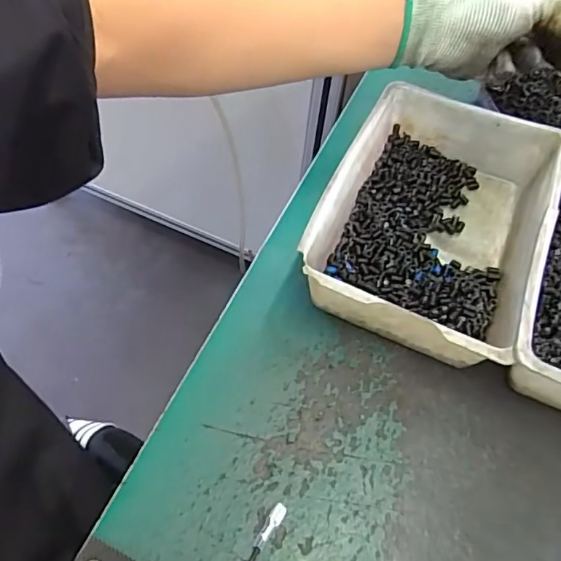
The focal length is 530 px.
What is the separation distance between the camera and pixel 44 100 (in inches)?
10.55

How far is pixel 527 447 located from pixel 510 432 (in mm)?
12

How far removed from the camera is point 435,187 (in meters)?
0.414

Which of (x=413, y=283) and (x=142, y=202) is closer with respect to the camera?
(x=413, y=283)

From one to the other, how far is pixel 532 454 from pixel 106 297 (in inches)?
40.41

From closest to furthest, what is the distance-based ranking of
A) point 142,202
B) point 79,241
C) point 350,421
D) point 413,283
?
1. point 350,421
2. point 413,283
3. point 142,202
4. point 79,241

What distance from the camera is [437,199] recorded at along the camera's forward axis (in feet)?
1.348

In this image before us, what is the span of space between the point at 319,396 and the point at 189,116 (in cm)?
68.3

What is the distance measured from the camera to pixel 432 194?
16.17 inches

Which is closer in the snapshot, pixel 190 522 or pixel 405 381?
pixel 190 522

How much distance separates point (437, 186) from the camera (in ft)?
1.364

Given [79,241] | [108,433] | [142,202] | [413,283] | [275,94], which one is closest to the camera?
[413,283]

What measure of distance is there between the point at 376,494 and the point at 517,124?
28.1cm

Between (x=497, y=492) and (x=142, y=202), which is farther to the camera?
(x=142, y=202)

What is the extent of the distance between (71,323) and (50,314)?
0.056m

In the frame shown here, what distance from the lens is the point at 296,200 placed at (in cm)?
42.0

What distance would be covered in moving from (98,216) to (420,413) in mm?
1181

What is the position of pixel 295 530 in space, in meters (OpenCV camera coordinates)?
(0.008, 0.135, 0.285)

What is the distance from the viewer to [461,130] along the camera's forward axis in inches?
16.41

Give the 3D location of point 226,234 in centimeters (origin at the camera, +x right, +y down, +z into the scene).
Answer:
(-11.1, -9.5, 109.7)

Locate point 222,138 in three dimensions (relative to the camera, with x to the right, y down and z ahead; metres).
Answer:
(-0.099, -0.242, 0.907)

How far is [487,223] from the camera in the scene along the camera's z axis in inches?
16.01

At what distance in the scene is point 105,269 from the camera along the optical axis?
122.4 centimetres
